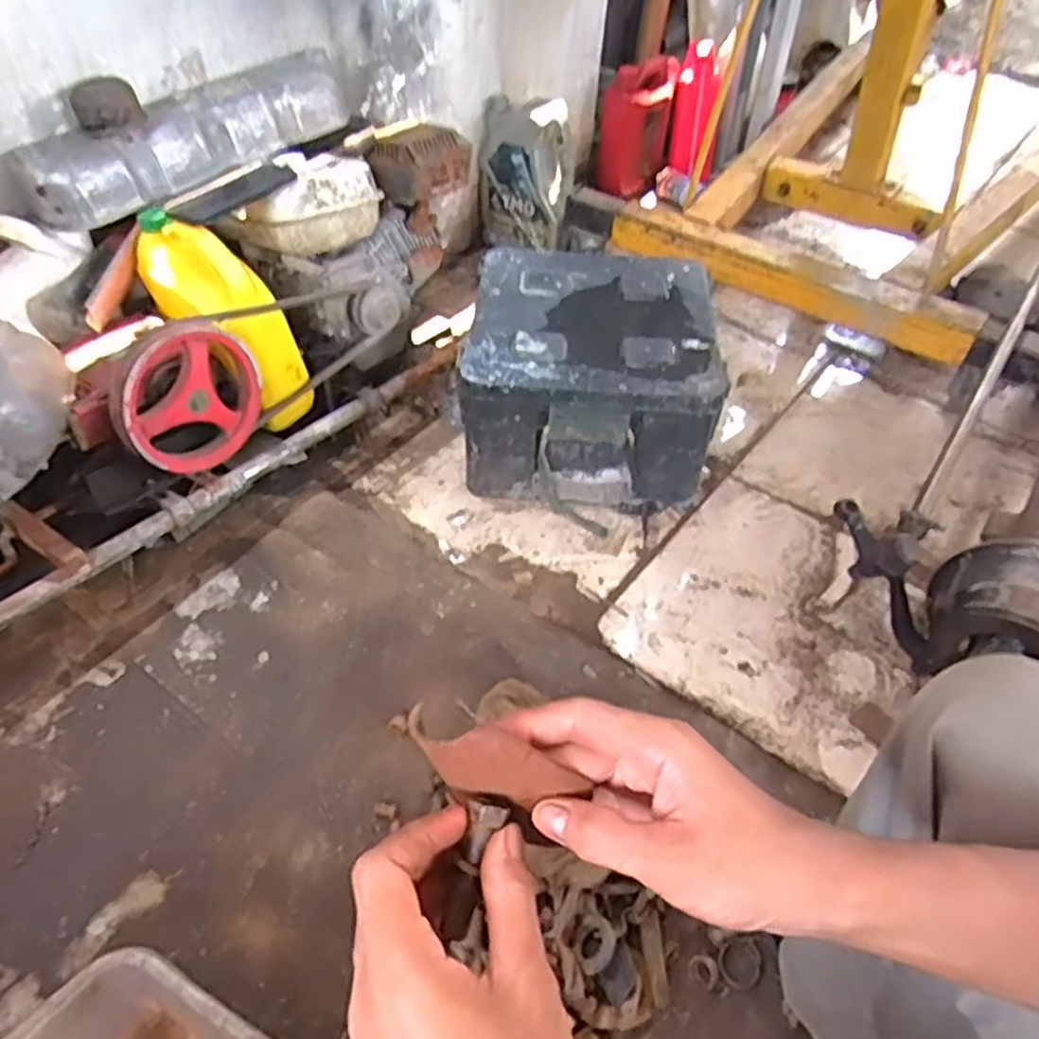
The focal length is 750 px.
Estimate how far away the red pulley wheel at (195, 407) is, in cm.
94.9
